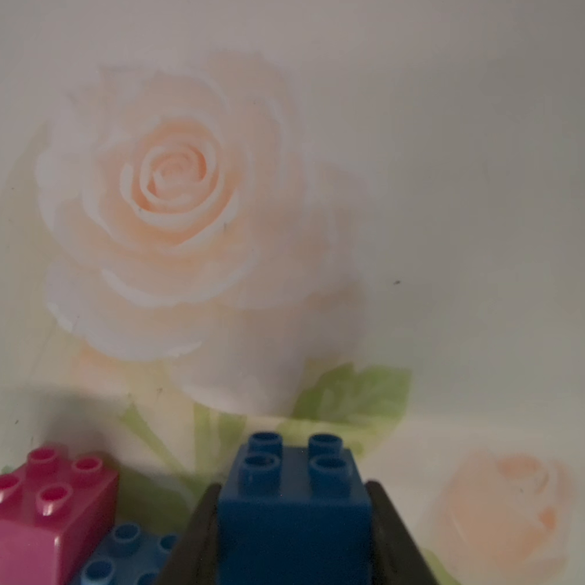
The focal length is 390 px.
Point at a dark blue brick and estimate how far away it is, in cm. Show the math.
Position in the image: (292, 503)
Edges: (217, 517), (370, 520)
Span in pixels = sqrt((370 - 217)^2 + (520 - 517)^2) = 153 px
Physical span ≈ 3.2 cm
Distance from the camera = focal length * physical span / span in pixels = 390 * 3.2 / 153 = 8.2 cm
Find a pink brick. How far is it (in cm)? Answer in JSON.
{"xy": [33, 525], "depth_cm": 11.7}
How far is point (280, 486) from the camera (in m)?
0.09
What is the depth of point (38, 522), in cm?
11.9
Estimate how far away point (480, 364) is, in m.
0.13
